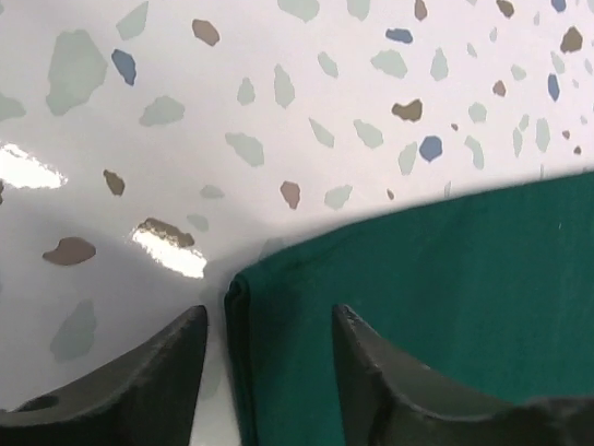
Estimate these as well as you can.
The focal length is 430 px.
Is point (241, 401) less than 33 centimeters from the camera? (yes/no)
Yes.
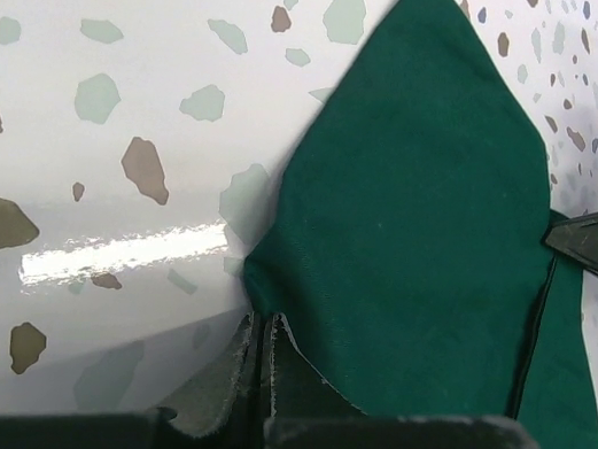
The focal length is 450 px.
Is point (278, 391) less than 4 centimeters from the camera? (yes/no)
No.
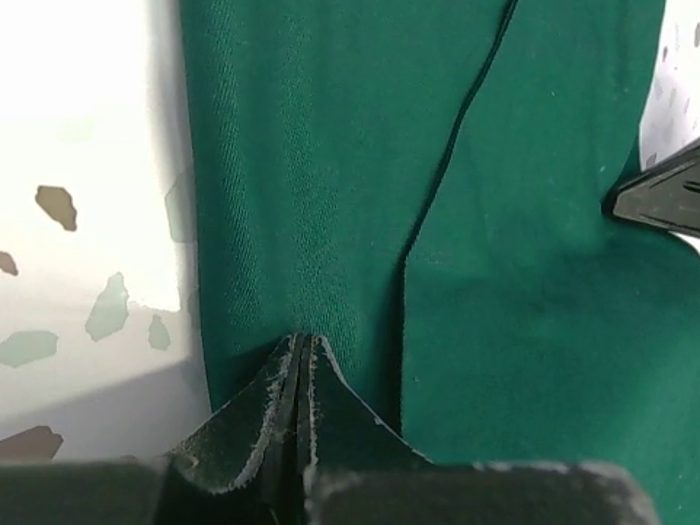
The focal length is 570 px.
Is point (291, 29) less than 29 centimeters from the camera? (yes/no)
Yes.
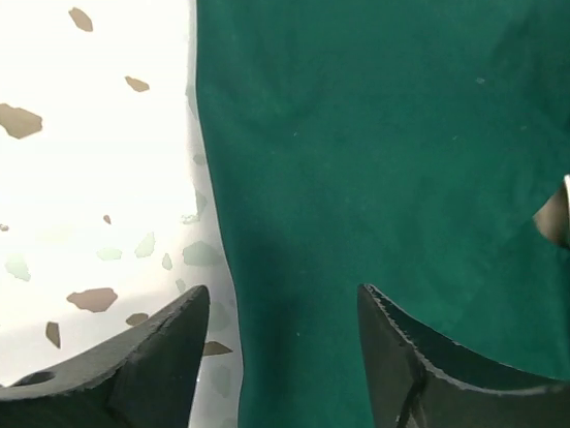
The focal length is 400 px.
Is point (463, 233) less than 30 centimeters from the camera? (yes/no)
Yes.
